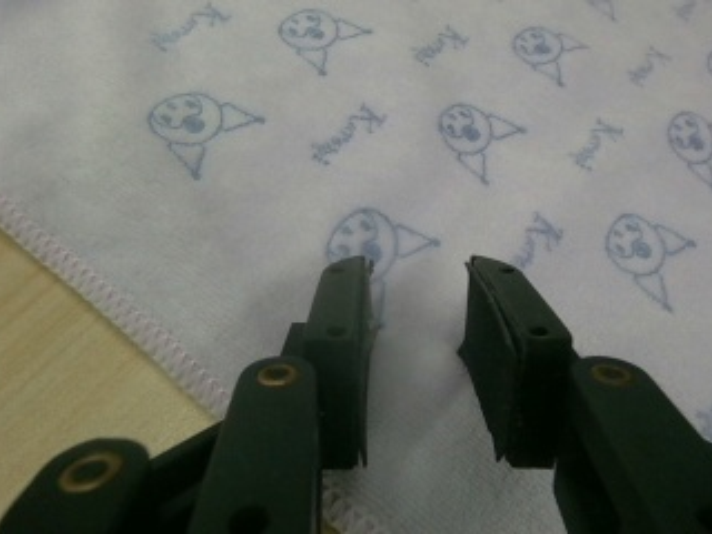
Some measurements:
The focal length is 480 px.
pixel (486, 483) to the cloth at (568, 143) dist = 11.1 centimetres
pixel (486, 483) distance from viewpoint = 8.9 centimetres
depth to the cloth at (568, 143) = 15.3 centimetres
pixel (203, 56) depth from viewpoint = 14.9 centimetres
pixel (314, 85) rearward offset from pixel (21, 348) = 4.2 centimetres
